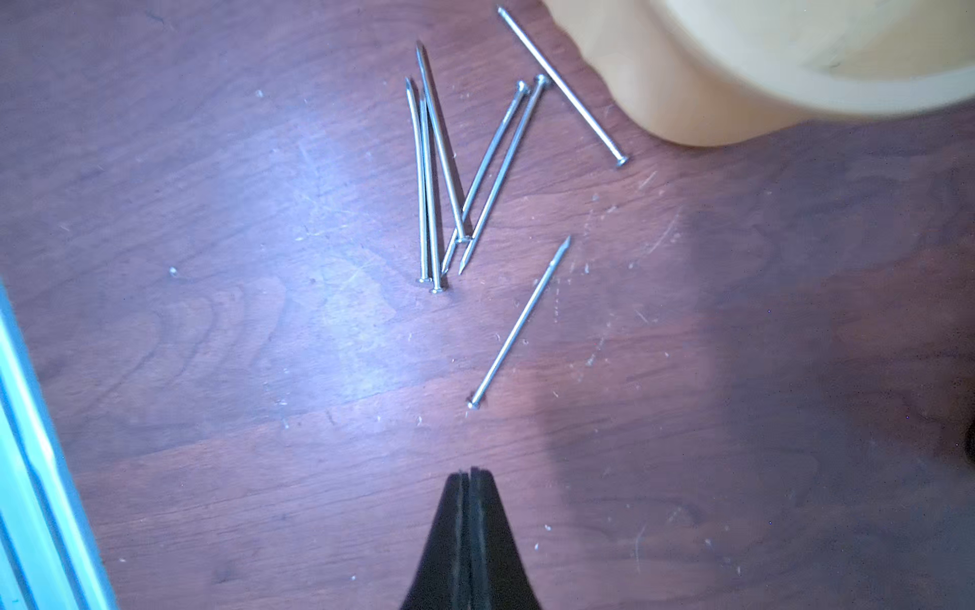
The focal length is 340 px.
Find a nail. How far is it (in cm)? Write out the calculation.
Pixel: (550, 270)
Edges: (471, 408), (567, 237)
Span in the image = √((567 - 471)² + (408 - 237)²) = 196 px
True span ≈ 7.5 cm
Depth = focal length · true span / span in the image = 340 · 7.5 / 196 = 13.0 cm
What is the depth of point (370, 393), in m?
0.145
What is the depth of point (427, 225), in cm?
13.4
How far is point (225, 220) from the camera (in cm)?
14.1
